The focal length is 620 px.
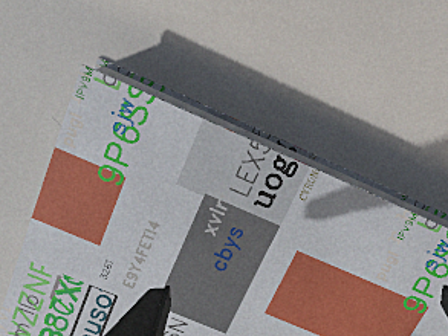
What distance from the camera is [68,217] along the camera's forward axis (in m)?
0.169

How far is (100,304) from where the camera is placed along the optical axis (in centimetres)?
17.6

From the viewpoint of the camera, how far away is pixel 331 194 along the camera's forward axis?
16.1 centimetres

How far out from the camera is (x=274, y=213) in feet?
0.537

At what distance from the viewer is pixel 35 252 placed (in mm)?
173

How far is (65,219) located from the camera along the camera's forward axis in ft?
0.555

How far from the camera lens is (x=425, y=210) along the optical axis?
175 millimetres

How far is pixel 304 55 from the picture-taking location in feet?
0.549
